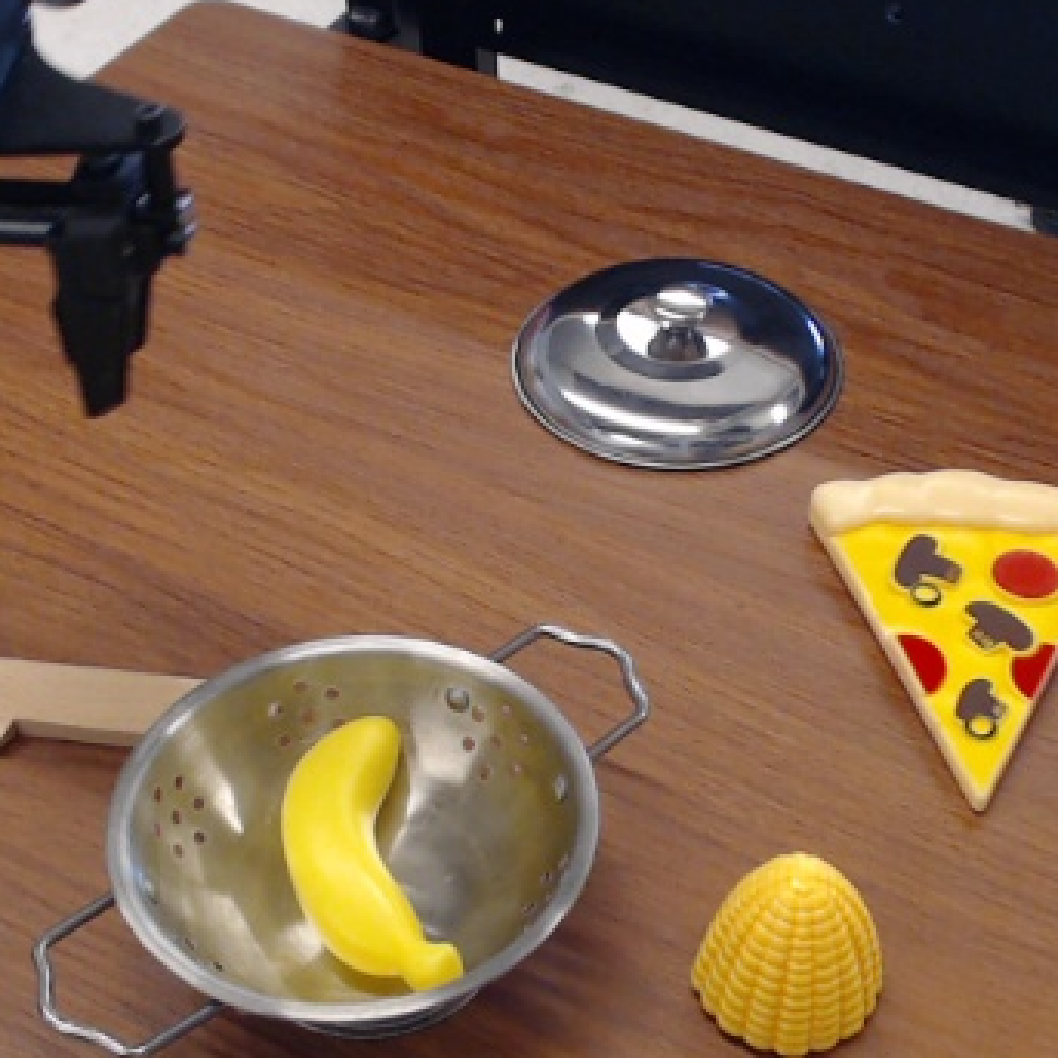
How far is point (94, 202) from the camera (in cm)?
36.9
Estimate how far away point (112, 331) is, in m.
0.38
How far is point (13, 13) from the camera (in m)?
0.37
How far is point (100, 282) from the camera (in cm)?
37.3
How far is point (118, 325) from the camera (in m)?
0.38
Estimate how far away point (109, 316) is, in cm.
38.0
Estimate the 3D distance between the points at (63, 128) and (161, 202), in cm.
2.3
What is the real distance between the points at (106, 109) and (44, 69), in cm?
1.9
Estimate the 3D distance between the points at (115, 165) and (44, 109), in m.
0.02
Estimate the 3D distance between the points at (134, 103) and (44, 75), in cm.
2.0
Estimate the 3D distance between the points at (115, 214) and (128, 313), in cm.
2.1
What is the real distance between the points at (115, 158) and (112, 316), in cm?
3.4
